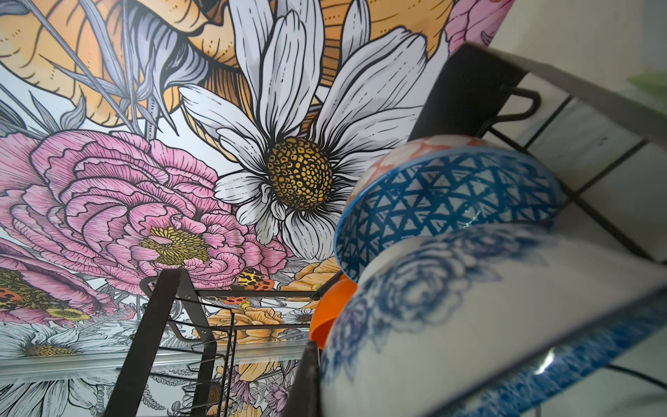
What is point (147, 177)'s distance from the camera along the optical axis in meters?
0.260

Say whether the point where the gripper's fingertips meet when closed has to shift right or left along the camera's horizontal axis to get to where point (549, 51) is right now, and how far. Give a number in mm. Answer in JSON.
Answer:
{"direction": "right", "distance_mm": 134}

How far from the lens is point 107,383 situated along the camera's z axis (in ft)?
2.031

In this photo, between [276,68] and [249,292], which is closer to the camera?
[276,68]

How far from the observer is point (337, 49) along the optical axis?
0.191 metres

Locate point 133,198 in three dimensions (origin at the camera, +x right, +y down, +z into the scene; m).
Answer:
(-0.231, -0.025, 0.279)

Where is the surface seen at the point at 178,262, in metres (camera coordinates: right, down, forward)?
(-0.242, 0.063, 0.380)

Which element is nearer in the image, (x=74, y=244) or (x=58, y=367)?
(x=74, y=244)

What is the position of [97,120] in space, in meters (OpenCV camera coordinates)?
(-0.208, -0.086, 0.212)

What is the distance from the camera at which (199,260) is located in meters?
0.383

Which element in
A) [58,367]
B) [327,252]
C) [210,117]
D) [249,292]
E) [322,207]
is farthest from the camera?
[58,367]

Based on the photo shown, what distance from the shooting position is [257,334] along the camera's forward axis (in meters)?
0.669

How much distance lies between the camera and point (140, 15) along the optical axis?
164mm

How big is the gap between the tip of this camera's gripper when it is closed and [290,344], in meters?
0.731

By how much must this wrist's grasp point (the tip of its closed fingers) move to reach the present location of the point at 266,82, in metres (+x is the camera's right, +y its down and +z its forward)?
(-0.052, -0.163, 0.108)

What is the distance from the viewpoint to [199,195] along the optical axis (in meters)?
0.285

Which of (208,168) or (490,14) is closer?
(490,14)

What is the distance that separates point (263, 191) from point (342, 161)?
0.104 m

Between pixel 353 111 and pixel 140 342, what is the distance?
25.2cm

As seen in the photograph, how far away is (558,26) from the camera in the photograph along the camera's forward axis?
0.446 feet

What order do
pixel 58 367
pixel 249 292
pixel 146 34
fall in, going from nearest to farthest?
pixel 146 34 → pixel 249 292 → pixel 58 367

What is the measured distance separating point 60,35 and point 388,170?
250mm

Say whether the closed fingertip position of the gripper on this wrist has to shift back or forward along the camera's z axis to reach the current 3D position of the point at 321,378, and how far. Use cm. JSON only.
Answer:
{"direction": "back", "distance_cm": 2.7}

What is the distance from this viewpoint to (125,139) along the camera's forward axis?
0.226 m

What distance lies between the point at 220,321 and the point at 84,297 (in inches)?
10.04

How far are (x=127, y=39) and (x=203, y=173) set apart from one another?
11.8 centimetres

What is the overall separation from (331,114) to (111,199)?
275mm
